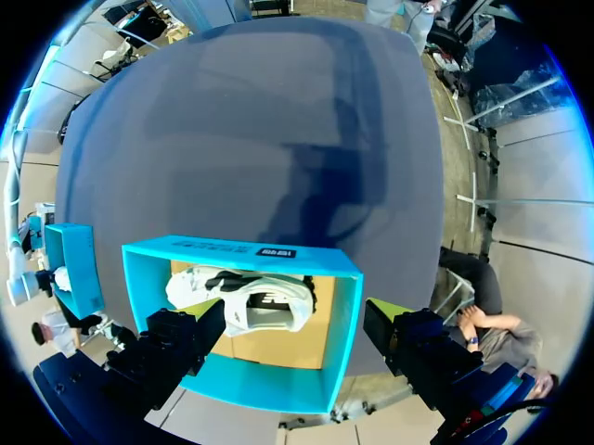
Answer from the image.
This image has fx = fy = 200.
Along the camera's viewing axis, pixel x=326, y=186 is 0.349 metres out.
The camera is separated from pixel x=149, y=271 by 0.299 metres.
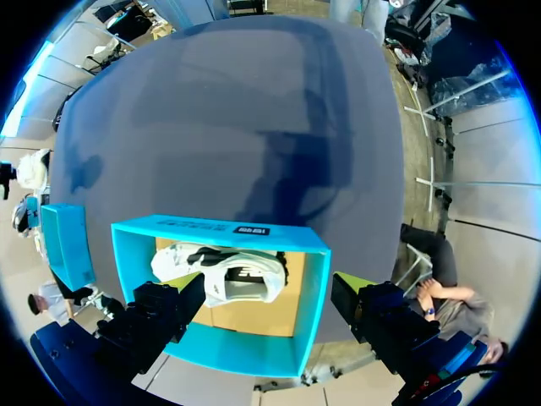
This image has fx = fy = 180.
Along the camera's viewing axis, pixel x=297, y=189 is 0.352 metres out.
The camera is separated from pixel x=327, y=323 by 0.368 metres.
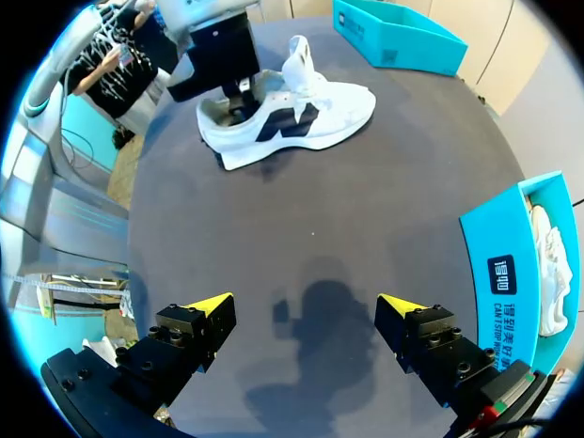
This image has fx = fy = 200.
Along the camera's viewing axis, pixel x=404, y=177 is 0.273 metres out.
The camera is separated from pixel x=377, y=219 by 0.263 metres.
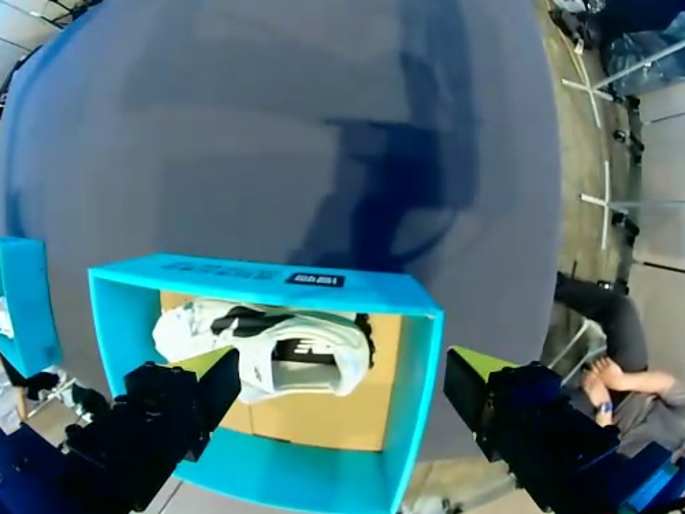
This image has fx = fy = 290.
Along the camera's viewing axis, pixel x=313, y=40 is 0.323 metres out.
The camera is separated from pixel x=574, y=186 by 1.024 metres.
